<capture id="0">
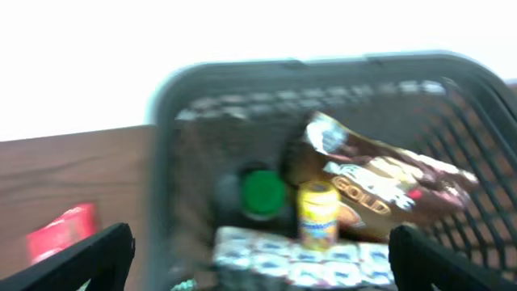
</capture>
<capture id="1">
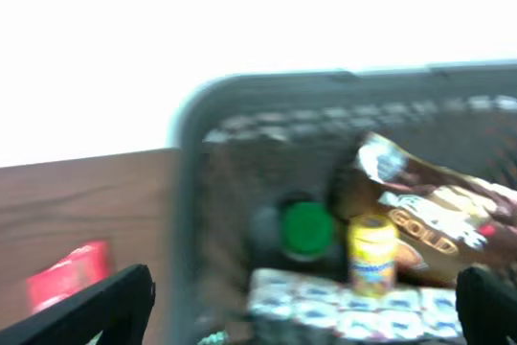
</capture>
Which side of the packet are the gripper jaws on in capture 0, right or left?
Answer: left
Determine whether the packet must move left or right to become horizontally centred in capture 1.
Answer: left
